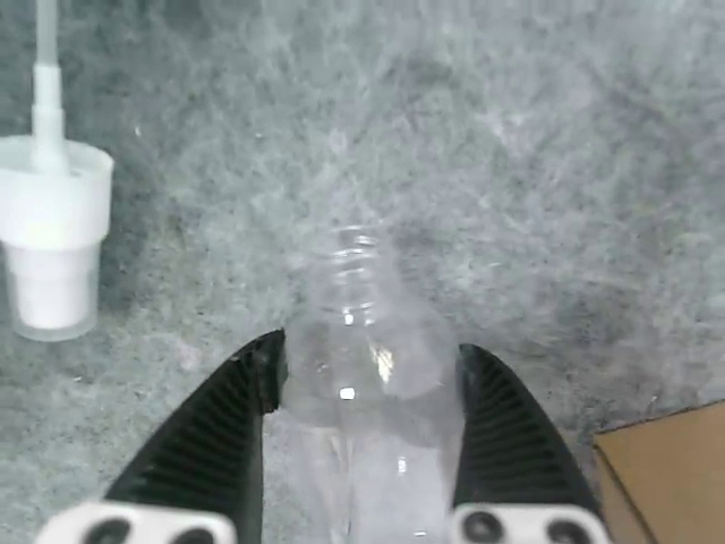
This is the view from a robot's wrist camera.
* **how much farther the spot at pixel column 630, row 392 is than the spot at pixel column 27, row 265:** 1.5 inches
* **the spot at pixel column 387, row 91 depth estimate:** 4.2 inches
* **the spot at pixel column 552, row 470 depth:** 3.4 inches
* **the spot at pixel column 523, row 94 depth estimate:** 4.3 inches
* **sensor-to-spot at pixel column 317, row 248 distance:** 4.8 inches
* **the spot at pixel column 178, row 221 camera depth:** 4.6 inches
